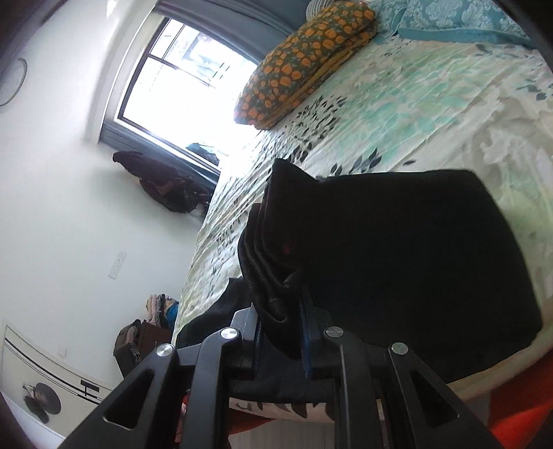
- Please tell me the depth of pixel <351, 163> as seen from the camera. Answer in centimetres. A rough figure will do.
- Maybe 38 centimetres.
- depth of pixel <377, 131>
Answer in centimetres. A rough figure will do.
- Pixel <377, 131> sits about 36 centimetres away.
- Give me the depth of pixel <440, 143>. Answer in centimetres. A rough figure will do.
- Its depth is about 22 centimetres.
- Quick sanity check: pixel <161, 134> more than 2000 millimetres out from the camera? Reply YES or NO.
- YES
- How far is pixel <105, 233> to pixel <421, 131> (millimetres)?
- It's about 2657 millimetres.
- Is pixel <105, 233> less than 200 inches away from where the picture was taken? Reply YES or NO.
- YES
